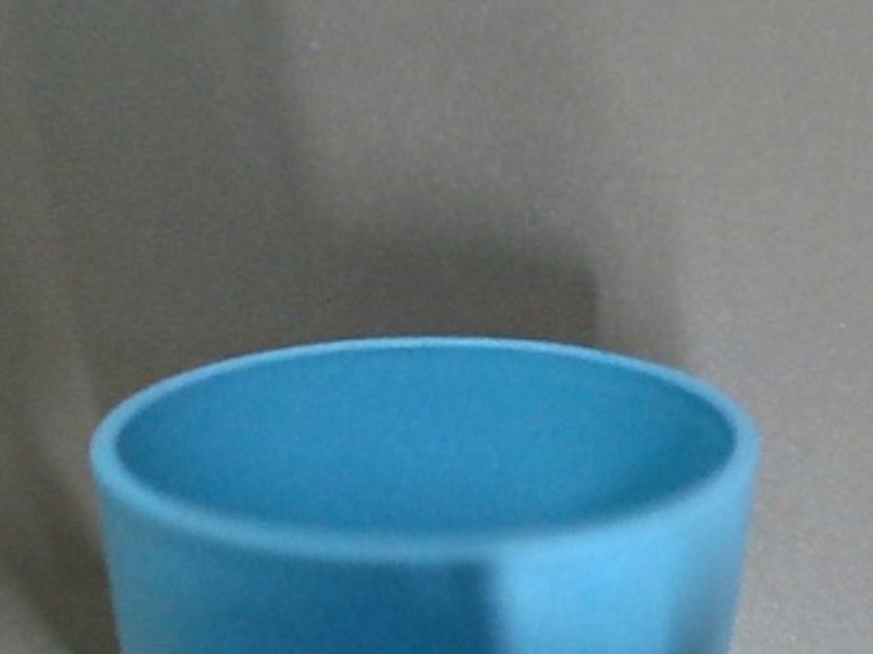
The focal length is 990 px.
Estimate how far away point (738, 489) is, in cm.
14.3
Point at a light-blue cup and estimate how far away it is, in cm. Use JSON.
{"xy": [427, 573], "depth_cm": 10.1}
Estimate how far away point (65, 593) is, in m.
0.160
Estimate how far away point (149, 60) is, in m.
0.148
